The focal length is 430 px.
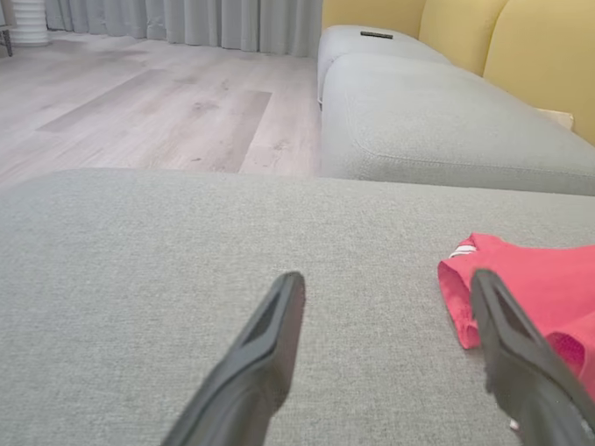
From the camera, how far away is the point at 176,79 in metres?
2.57

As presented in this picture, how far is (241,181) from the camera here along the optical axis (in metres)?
0.48

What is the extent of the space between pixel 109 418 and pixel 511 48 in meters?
1.58

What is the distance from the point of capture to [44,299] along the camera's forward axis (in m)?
0.30

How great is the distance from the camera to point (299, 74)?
3.03 metres

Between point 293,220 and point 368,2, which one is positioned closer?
point 293,220

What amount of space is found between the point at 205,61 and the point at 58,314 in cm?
312.3

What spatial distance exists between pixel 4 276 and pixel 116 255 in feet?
0.23

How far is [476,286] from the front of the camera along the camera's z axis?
9.4cm

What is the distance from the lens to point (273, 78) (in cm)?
283.9

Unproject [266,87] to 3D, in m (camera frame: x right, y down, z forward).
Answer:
(-0.166, -0.785, 2.592)

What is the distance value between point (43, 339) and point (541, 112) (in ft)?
3.73

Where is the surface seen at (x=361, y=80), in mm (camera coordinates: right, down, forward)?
(169, -378, 1135)

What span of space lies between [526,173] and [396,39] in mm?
1540

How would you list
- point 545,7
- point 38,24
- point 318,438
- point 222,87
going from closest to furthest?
point 318,438 < point 545,7 < point 222,87 < point 38,24

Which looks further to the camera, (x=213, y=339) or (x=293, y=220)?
(x=293, y=220)

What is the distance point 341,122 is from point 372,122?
134mm

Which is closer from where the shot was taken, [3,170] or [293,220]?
[293,220]

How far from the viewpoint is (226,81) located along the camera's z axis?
8.730 ft

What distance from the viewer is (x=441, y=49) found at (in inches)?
85.10

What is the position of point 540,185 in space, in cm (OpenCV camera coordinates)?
(42.2, -6.9, 68.9)

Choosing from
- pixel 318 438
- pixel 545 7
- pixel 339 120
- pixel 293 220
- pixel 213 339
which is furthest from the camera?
pixel 545 7

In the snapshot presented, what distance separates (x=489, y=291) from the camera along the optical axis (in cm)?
8.8
